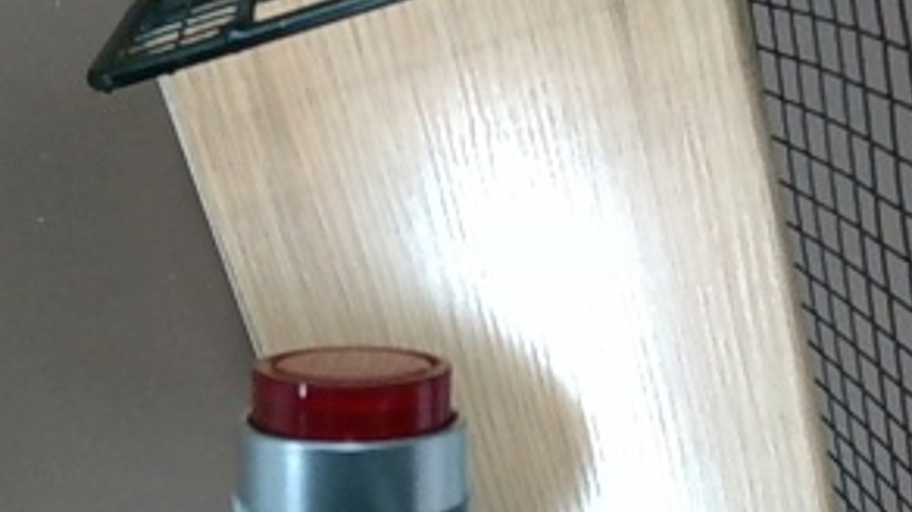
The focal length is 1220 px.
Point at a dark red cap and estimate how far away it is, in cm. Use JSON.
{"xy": [317, 391], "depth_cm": 14.1}
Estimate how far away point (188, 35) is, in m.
0.246
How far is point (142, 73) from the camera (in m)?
0.222
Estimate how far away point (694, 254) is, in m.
0.339
